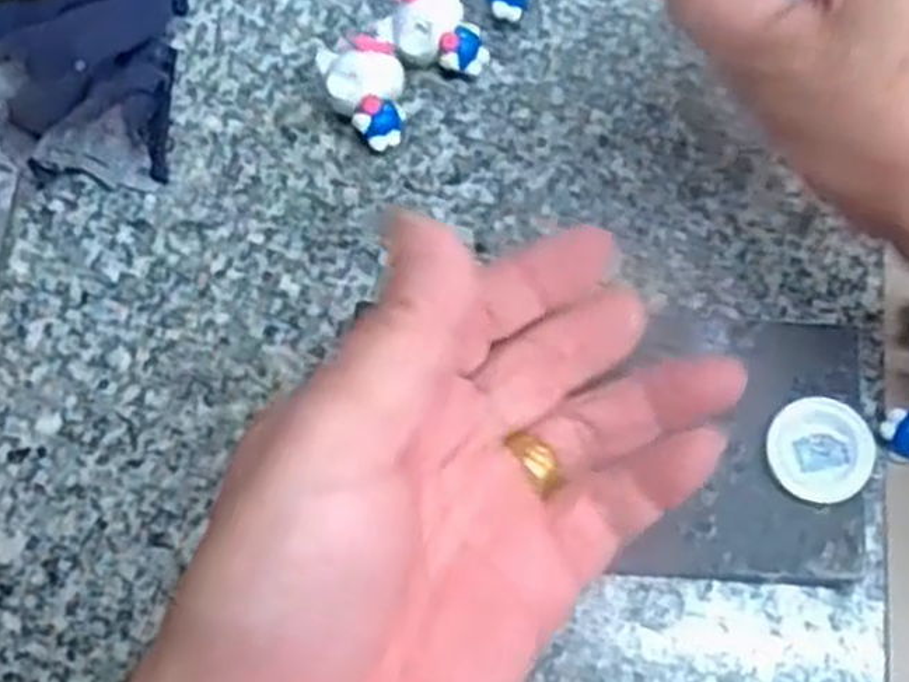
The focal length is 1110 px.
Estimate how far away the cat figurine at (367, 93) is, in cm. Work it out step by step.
Opposite edges: (371, 34), (371, 150)
Real size ~ 3.8 cm
Size in pixels = 150 - 34 = 116 px
Depth = focal length * real size / size in pixels = 1110 * 3.8 / 116 = 36.4 cm
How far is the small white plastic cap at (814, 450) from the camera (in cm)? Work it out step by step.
Opposite edges: (764, 449), (878, 449)
Real size ~ 3.2 cm
Size in pixels = 878 - 764 = 114 px
Depth = focal length * real size / size in pixels = 1110 * 3.2 / 114 = 31.2 cm
